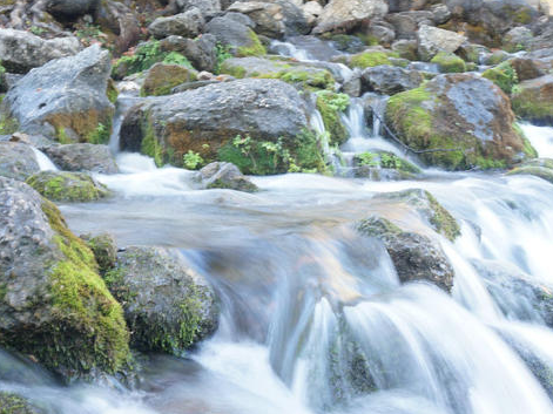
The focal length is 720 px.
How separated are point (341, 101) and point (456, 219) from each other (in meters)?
3.96

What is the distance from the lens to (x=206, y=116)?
8.42 m

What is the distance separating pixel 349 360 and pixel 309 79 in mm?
7527

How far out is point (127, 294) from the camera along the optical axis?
411 cm

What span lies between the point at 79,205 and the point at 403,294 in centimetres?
318

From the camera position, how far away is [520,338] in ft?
16.9

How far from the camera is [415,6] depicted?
60.1 feet

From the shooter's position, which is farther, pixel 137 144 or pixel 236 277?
pixel 137 144

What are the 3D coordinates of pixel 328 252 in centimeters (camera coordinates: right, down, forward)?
(37, 34, 526)

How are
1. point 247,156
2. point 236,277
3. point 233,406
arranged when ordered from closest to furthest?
point 233,406 → point 236,277 → point 247,156

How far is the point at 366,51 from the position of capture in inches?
573

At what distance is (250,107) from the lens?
27.7 feet

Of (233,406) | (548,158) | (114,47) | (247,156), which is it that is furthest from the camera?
(114,47)

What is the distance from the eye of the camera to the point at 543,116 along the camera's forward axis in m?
12.0

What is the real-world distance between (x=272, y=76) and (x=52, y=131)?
3905 millimetres

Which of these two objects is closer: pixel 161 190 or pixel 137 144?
pixel 161 190

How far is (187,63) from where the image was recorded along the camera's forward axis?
1159 cm

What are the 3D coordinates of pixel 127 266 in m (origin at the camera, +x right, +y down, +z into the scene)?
(-0.91, 0.36, 4.32)

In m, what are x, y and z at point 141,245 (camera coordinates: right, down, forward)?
(-0.88, 0.25, 4.66)

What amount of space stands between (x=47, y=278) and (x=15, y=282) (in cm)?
16

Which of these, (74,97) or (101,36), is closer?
(74,97)

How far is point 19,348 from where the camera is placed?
3.59 metres

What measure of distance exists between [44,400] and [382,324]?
7.15ft
